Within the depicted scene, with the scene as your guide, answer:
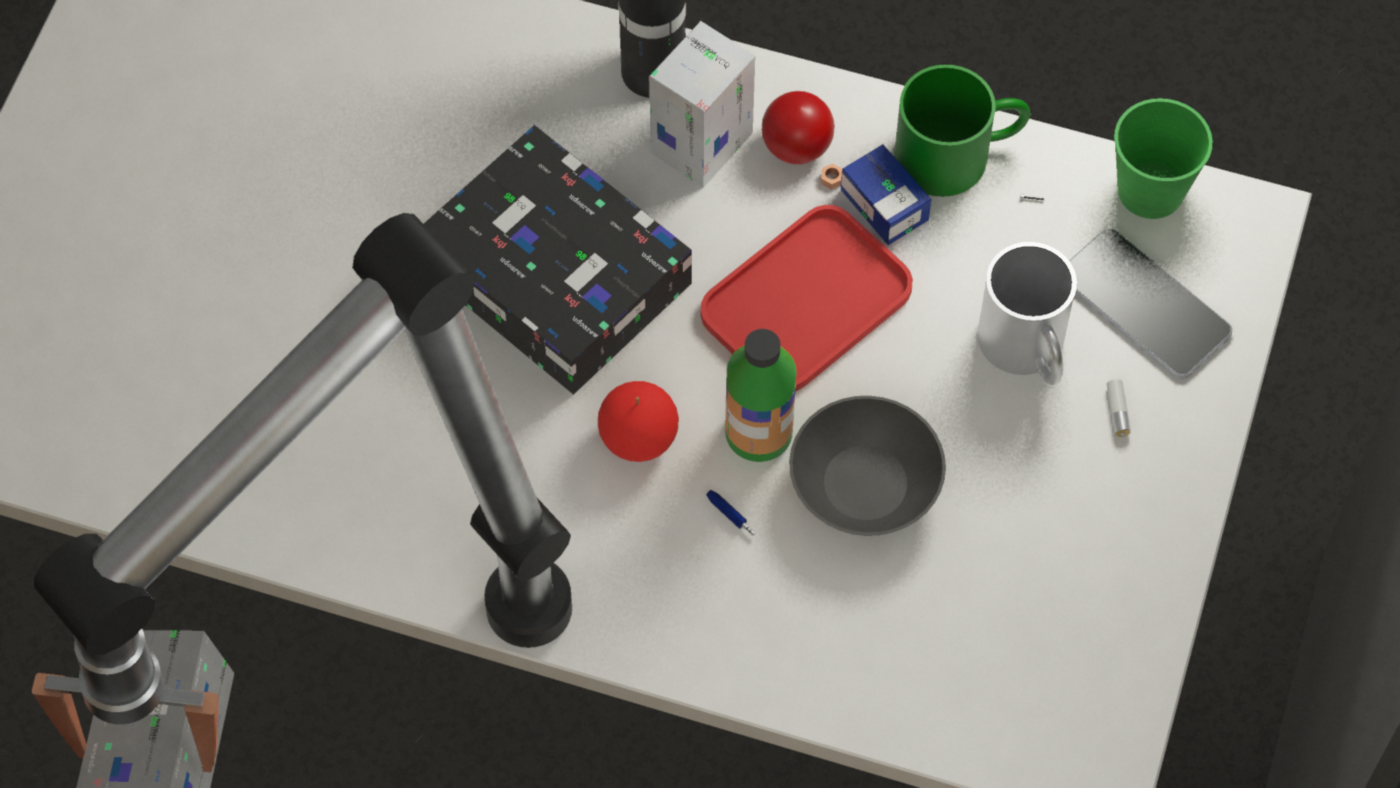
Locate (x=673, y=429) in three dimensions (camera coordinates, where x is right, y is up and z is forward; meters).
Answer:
(-0.023, -0.030, 2.653)

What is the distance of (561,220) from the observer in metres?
2.729

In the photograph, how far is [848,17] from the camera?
3749 millimetres

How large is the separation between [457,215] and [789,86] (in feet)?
1.150

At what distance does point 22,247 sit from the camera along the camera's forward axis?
9.140 ft

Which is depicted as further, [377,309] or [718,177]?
[718,177]

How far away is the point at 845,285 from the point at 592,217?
235mm

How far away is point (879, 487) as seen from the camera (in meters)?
2.671

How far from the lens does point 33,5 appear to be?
3.754m

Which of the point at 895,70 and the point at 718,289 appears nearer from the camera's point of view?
the point at 718,289

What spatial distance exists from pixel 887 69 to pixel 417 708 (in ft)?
3.206

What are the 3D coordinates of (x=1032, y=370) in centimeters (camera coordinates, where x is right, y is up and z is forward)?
(29.2, 2.1, 272.2)

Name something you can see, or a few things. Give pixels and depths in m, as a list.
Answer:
- nut [831, 170]: 2.820 m
- bottle [760, 398]: 2.587 m

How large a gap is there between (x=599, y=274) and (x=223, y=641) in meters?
0.871

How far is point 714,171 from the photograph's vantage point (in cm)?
281.6

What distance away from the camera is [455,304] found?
6.714 feet

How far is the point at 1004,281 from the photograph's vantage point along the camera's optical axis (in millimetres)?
2721

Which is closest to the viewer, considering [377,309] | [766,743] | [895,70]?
[377,309]
